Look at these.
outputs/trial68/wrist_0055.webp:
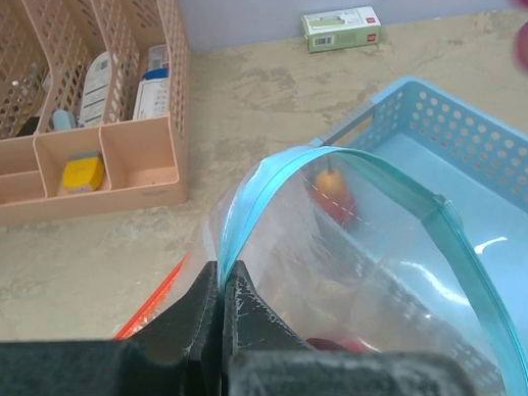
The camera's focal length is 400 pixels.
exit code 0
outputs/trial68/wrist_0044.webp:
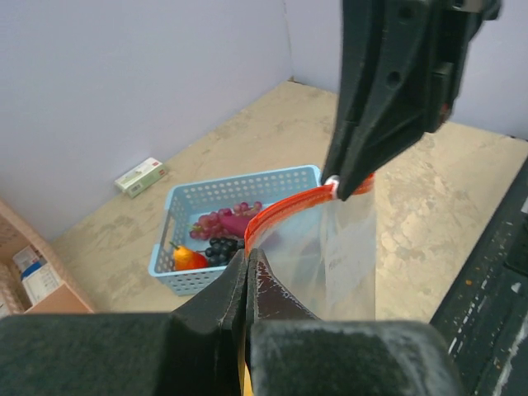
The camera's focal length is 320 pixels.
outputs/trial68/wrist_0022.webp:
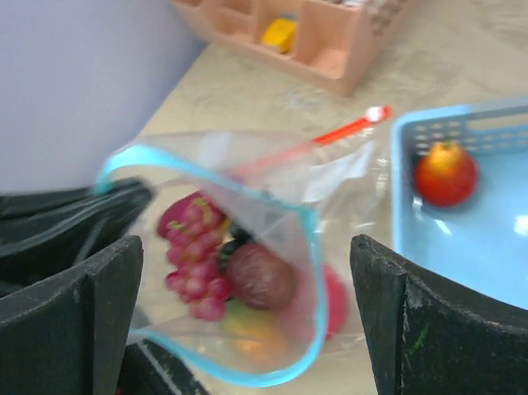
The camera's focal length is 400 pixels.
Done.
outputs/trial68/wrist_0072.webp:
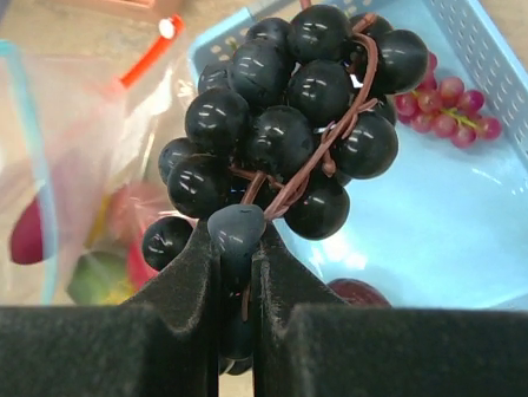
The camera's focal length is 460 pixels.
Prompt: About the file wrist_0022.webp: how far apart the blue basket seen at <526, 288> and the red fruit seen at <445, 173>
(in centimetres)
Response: 12.5

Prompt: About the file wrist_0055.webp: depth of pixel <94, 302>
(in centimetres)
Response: 42.4

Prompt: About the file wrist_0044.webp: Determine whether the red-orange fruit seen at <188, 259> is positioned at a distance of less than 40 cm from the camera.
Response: No

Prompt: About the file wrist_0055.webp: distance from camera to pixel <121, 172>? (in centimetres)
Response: 49.1

